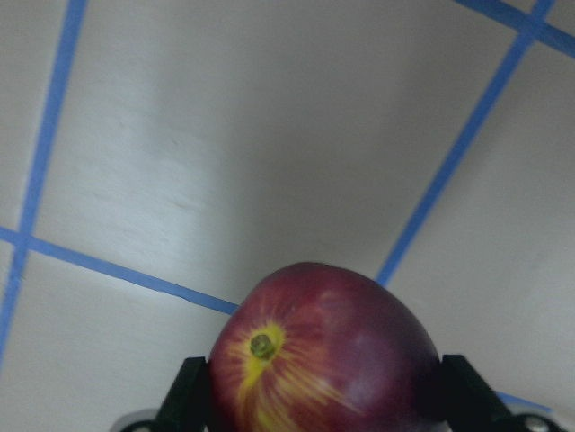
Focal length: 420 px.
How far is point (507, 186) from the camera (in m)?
0.27
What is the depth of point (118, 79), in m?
0.24
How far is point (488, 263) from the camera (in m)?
0.29
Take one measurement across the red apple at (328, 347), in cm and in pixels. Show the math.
Actual size ≈ 7.5 cm
Edge pixels: (214, 347), (433, 347)
Size in pixels = 433 - 214 = 219 px
